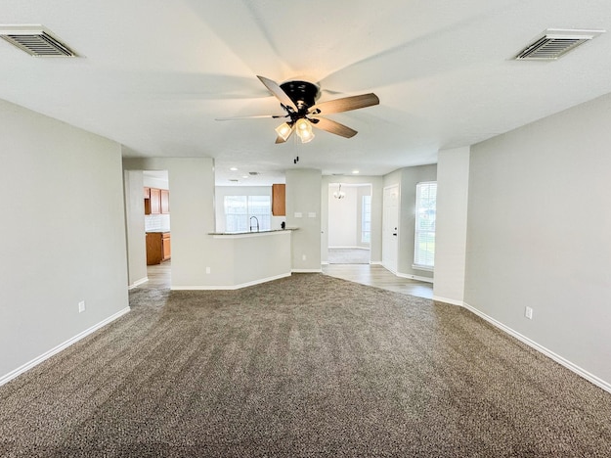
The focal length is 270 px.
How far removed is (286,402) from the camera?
6.62 feet

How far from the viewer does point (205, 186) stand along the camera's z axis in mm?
4769

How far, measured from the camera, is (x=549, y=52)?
1606 mm

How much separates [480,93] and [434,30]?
3.49 feet

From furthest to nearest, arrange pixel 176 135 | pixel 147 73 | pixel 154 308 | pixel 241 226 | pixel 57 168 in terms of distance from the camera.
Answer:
pixel 241 226
pixel 154 308
pixel 176 135
pixel 57 168
pixel 147 73

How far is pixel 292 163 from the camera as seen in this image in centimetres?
547

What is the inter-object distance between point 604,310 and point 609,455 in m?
1.13

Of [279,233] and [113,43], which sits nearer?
[113,43]

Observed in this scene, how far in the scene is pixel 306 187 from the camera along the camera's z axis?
247 inches

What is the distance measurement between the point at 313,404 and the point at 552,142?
3319mm

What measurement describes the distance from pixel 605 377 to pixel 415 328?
5.12 ft

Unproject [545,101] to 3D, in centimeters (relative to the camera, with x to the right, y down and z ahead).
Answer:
(210, -112, 233)

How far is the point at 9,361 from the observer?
2.30 metres

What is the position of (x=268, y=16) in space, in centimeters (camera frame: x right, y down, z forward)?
(-19, -106, 131)

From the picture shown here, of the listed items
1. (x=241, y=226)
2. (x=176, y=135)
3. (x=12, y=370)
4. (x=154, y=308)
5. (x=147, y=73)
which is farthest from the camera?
(x=241, y=226)

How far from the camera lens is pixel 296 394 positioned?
2.11 metres

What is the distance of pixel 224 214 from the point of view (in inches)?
388

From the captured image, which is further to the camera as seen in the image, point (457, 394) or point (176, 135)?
point (176, 135)

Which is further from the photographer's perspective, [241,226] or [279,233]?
[241,226]

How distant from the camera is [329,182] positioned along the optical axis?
7.12m

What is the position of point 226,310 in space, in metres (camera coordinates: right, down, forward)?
(-1.16, 1.19, 3.88)

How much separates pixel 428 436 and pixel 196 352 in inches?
84.3

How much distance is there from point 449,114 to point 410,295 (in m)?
3.11
